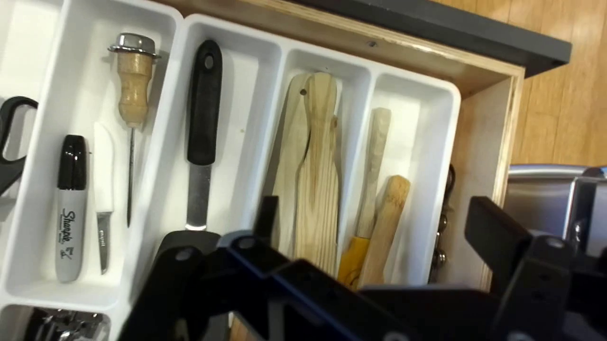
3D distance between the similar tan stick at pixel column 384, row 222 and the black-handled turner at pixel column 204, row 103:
8.9 inches.
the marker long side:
5.5 inches.
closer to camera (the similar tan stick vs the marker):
The marker.
